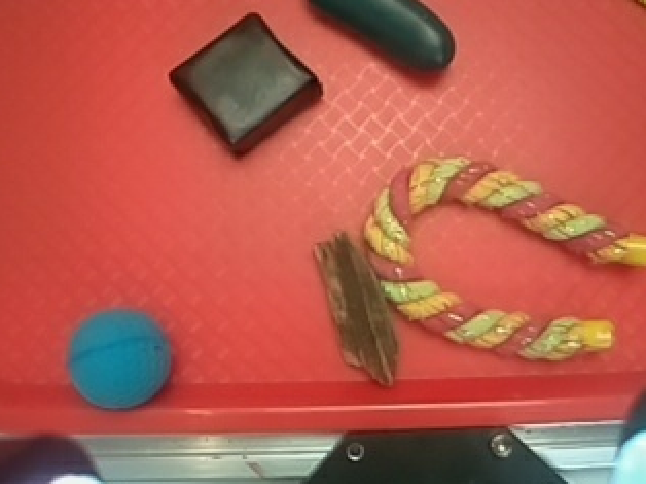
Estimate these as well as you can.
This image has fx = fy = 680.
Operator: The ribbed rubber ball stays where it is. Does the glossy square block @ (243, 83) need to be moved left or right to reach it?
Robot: left
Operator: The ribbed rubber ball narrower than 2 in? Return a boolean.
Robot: true
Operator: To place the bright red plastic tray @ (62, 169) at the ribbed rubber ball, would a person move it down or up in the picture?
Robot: down
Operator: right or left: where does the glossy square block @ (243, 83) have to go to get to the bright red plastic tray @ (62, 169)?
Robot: left
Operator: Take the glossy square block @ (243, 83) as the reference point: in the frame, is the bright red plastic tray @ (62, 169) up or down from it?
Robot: down
